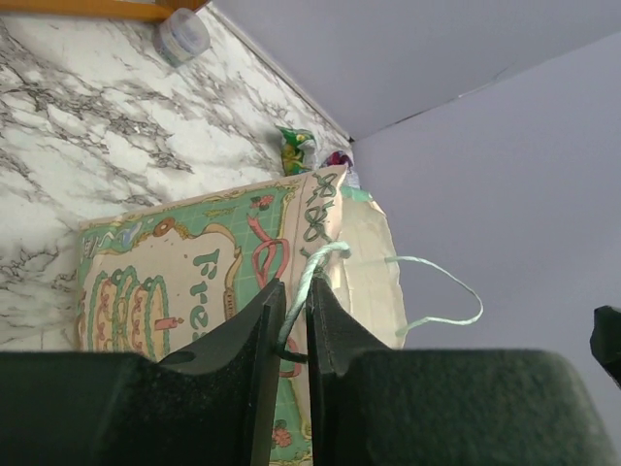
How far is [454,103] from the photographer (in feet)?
3.226

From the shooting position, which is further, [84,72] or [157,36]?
[157,36]

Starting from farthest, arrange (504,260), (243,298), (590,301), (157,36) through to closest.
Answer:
(504,260)
(590,301)
(157,36)
(243,298)

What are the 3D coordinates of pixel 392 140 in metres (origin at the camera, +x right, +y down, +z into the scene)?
(0.218, -0.272, 1.057)

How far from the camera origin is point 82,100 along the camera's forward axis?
409 millimetres

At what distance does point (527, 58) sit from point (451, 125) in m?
0.215

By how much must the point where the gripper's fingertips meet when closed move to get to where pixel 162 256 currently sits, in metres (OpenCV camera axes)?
(-0.090, -0.007, 0.094)

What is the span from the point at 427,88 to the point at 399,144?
159mm

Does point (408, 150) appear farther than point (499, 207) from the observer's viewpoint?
Yes

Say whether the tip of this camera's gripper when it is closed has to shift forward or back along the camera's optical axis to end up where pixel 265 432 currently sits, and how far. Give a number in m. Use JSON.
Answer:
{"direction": "back", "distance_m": 0.058}

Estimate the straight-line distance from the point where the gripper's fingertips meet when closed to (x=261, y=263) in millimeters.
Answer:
55

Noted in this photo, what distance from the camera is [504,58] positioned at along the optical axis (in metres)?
0.867

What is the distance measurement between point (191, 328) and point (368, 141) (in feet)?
3.206

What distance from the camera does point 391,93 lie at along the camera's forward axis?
95.2 cm

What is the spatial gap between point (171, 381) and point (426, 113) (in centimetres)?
108.8

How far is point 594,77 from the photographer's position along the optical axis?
2.689 feet

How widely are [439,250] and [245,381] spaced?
89.9 centimetres

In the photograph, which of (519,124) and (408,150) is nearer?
(519,124)

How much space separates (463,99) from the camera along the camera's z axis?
0.973 metres

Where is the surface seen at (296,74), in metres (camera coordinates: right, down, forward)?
(-0.040, -0.373, 0.862)

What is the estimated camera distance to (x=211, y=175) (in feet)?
1.814

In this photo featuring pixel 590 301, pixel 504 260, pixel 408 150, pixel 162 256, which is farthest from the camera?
pixel 408 150

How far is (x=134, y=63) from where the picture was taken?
0.482 m

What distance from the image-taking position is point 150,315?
23.0 centimetres

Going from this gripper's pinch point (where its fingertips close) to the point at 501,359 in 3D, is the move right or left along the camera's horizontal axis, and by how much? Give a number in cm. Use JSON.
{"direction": "right", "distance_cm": 2.3}

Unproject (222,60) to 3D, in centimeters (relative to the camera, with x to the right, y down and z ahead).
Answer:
(-15.7, -30.4, 64.8)

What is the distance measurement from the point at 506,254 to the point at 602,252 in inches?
6.64
